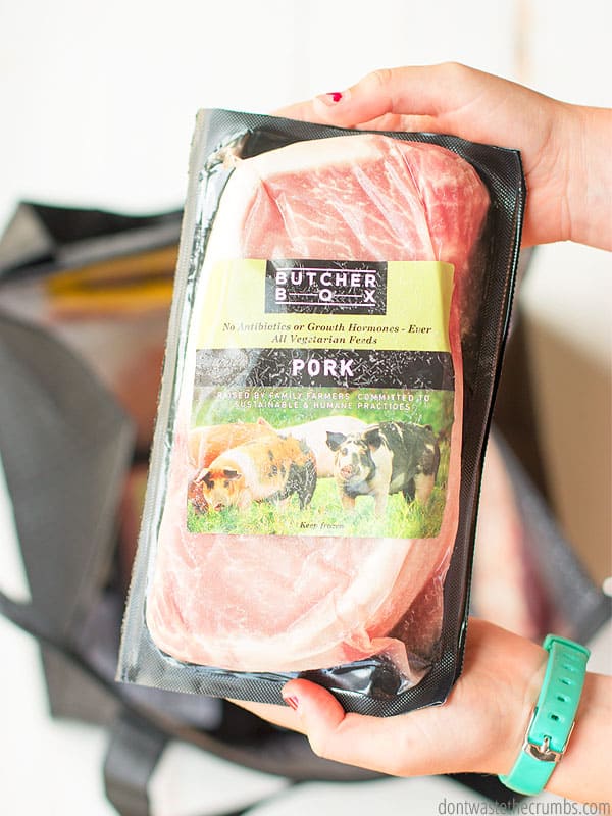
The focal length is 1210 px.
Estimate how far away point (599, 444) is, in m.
0.729
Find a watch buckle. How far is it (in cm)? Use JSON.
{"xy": [545, 746], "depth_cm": 54.7}
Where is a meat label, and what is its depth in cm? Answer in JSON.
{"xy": [322, 400], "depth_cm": 51.0}
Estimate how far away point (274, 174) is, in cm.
52.4
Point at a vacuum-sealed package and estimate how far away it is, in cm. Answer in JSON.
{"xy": [325, 412], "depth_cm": 50.9}
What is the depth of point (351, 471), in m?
0.509
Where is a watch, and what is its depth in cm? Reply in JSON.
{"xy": [550, 716], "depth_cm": 54.6}
